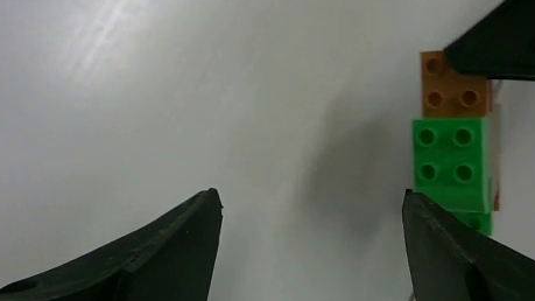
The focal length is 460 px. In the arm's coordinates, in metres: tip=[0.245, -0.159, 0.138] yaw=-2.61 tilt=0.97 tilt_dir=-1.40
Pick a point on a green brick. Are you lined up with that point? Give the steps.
Green brick: pixel (451, 163)
Where the gripper would land if lowered straight down: (213, 182)
Gap right in the image ≈ 0.075 m
Gap up in the image ≈ 0.011 m
Image right, in the arm's axes = (cos(yaw), sin(yaw)) = (cos(-2.61), sin(-2.61)) = (-0.862, -0.507)
Image up, in the arm's axes = (-sin(yaw), cos(yaw)) = (0.507, -0.862)
Move = gap right · image right + gap up · image up = 0.075 · (-0.862, -0.507) + 0.011 · (0.507, -0.862) = (-0.059, -0.048) m
New position = tip + move = (0.245, -0.159) + (-0.059, -0.048) = (0.186, -0.207) m
Distance to move = √((-0.059)² + (-0.048)²) = 0.076 m
Lined up (within 0.02 m)? 0.076 ≥ 0.02, so no
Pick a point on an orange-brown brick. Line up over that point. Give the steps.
Orange-brown brick: pixel (453, 88)
Where the gripper would land if lowered straight down: (213, 182)
Gap right in the image ≈ 0.084 m
Gap up in the image ≈ 0.046 m
Image right, in the arm's axes = (cos(yaw), sin(yaw)) = (cos(-2.61), sin(-2.61)) = (-0.862, -0.507)
Image up, in the arm's axes = (-sin(yaw), cos(yaw)) = (0.507, -0.862)
Move = gap right · image right + gap up · image up = 0.084 · (-0.862, -0.507) + 0.046 · (0.507, -0.862) = (-0.049, -0.082) m
New position = tip + move = (0.245, -0.159) + (-0.049, -0.082) = (0.196, -0.241) m
Distance to move = √((-0.049)² + (-0.082)²) = 0.096 m
Lined up before moving (within 0.02 m)? 0.096 ≥ 0.02, so no
